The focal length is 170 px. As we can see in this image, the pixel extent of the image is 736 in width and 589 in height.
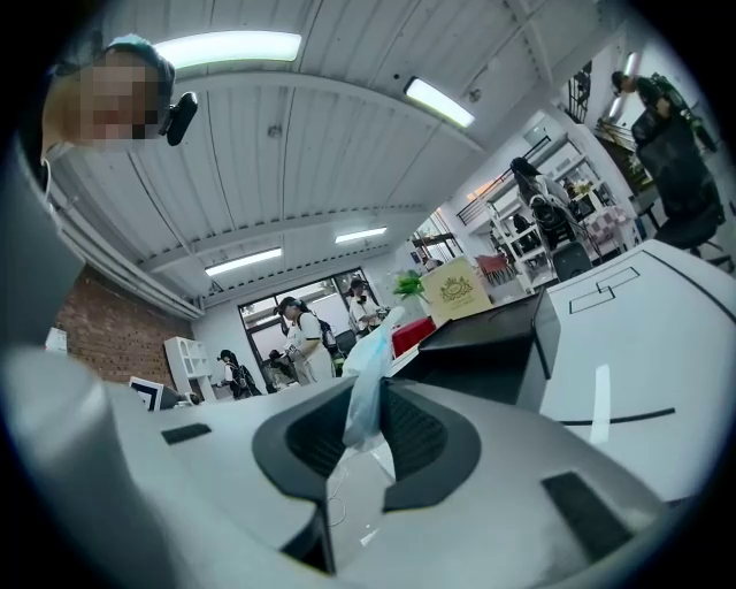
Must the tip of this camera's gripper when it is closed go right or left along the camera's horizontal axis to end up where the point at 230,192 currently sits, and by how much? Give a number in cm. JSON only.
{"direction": "left", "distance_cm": 162.9}

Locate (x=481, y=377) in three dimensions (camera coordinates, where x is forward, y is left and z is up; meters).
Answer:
(0.235, -0.184, -0.142)

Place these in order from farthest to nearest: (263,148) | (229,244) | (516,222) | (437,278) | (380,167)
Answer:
(516,222), (380,167), (229,244), (263,148), (437,278)

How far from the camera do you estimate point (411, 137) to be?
1972 mm

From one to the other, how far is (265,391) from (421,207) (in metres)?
5.87

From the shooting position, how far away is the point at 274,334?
3.97 metres

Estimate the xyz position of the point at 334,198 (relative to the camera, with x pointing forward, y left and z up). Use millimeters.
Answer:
(2621, 553, 1510)

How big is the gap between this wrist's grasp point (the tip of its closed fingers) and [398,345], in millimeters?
2076

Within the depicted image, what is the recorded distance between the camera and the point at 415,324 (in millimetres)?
2039

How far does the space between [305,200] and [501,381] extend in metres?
2.88

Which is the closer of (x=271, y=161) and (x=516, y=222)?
(x=271, y=161)

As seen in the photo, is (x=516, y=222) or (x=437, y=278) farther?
(x=516, y=222)

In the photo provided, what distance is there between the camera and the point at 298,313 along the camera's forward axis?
1700mm

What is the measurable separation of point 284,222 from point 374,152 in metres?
1.71

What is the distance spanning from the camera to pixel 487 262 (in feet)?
13.77

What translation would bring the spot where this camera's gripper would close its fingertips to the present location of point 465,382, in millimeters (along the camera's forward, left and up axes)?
(147, -173, -104)

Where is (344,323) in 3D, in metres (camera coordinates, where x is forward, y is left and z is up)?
(4.600, 0.633, -0.896)

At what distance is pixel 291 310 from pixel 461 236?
7743 millimetres

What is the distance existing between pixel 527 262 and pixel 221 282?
6277mm

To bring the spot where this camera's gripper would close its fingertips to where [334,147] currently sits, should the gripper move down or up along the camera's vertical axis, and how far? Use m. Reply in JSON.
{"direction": "up", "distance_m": 1.799}

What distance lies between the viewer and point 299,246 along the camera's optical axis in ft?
11.40

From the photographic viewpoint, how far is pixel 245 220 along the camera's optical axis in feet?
6.86

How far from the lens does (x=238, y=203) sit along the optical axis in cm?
177.7

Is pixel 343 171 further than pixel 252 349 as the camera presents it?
No

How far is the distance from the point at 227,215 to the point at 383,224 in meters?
3.30

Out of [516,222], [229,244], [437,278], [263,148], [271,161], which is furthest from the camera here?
[516,222]

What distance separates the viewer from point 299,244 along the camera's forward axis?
3.39m
